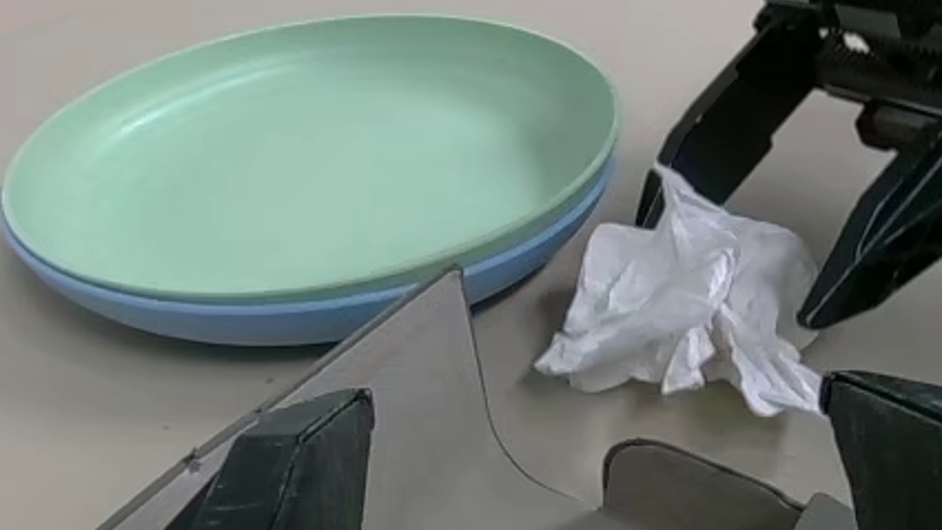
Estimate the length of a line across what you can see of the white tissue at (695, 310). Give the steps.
True size ≈ 5.7 cm
Edges: (583, 262), (799, 356)
Size in pixels = √((799 - 583)² + (356 - 262)²) = 236 px
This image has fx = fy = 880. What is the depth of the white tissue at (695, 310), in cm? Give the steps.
Depth = focal length × true size / size in pixels = 880 × 5.7 / 236 = 21.3 cm
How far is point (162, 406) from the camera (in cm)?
21.4
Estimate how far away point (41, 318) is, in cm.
24.8
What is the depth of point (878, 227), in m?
0.191
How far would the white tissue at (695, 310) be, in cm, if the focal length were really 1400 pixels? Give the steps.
Depth = focal length × true size / size in pixels = 1400 × 5.7 / 236 = 33.8 cm
